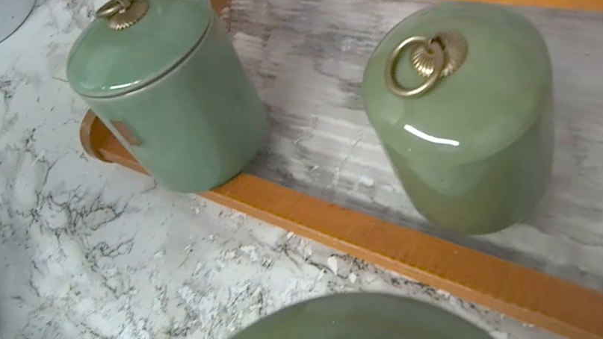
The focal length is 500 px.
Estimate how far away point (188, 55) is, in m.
0.242
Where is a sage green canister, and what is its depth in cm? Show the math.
Pixel: (153, 63)
Opposite edges: (106, 3), (246, 163)
Size in pixels = sqrt((246 - 106)^2 + (163 - 3)^2) = 213 px
Real size ≈ 10.7 cm
Distance from the camera = focal length * real size / size in pixels = 500 * 10.7 / 213 = 25.1 cm
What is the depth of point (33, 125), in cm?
42.4
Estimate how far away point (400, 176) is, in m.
0.216
